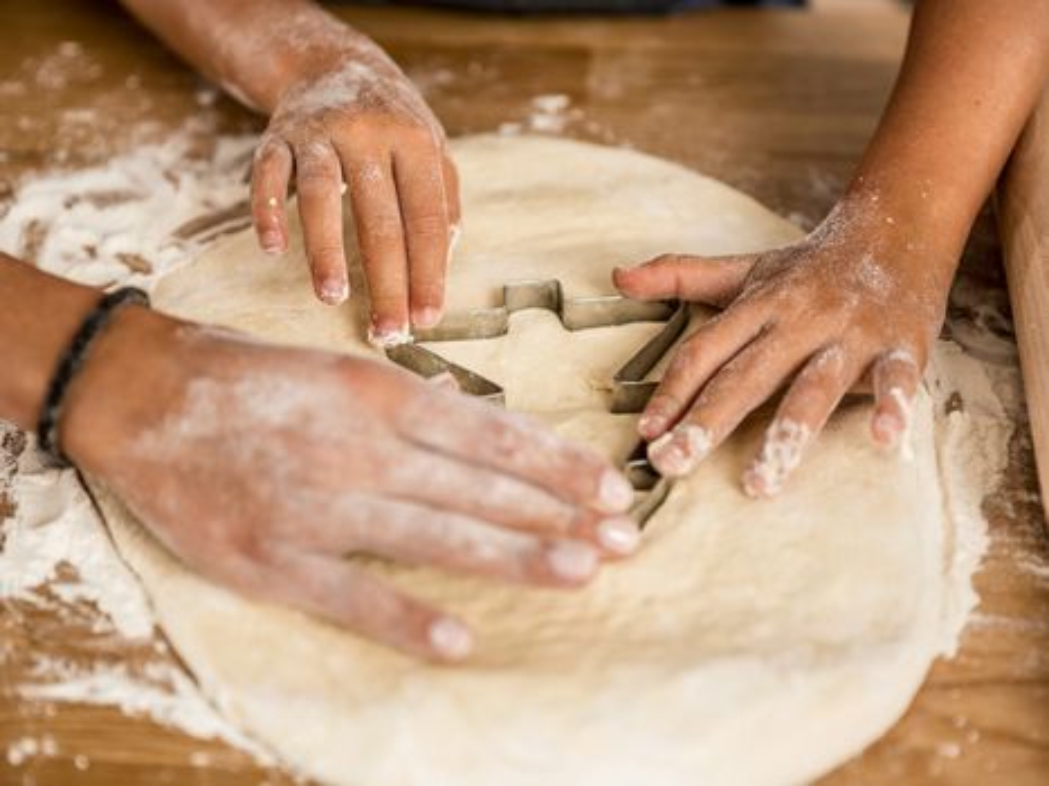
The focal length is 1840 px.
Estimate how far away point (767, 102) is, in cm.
83.0
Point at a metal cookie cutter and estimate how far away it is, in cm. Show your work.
Pixel: (571, 320)
Endpoints: (445, 317), (654, 387)
Span in the image = √((654 − 445)² + (387 − 317)²) = 220 px
Actual span ≈ 7.8 cm
Distance = focal length × actual span ÷ span in the image = 1840 × 7.8 ÷ 220 = 65.2 cm
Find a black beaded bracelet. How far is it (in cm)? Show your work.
Pixel: (75, 367)
Endpoints: (41, 450), (115, 290)
Span in the image = √((115 − 41)² + (450 − 290)²) = 176 px
Actual span ≈ 5.5 cm
Distance = focal length × actual span ÷ span in the image = 1840 × 5.5 ÷ 176 = 57.5 cm
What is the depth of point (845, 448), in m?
0.60
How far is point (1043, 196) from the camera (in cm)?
66.6
